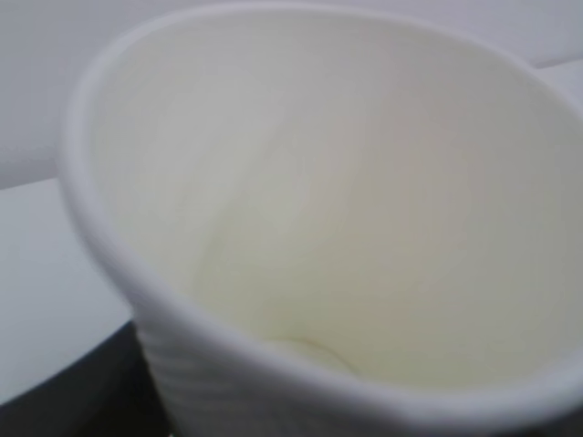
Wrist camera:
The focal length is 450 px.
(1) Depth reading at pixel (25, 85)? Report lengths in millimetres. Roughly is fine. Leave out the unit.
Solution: 261
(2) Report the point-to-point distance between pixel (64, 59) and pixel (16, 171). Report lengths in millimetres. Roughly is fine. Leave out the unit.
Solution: 80
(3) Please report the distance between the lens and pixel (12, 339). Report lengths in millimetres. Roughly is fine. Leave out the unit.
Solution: 198
